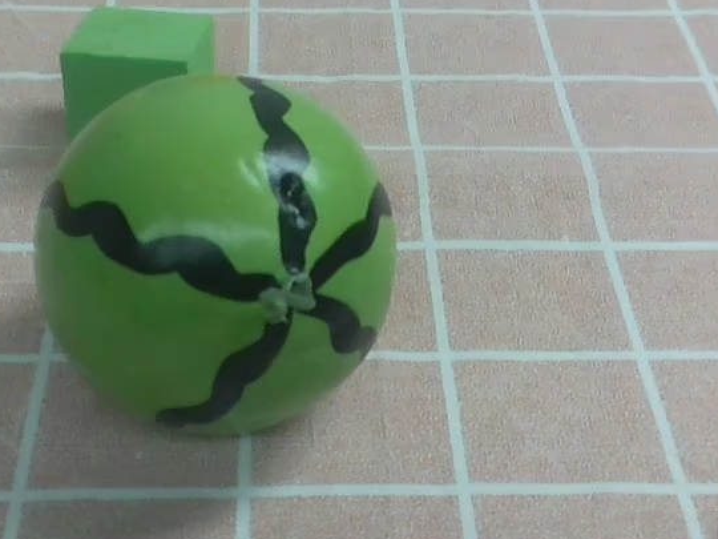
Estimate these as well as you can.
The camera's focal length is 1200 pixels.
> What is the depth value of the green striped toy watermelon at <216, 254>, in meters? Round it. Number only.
0.23
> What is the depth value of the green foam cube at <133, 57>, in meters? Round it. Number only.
0.32
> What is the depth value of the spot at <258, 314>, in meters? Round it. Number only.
0.23
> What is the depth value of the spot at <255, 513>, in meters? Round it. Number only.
0.26
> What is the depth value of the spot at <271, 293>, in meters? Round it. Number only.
0.23
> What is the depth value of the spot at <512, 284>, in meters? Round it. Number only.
0.32
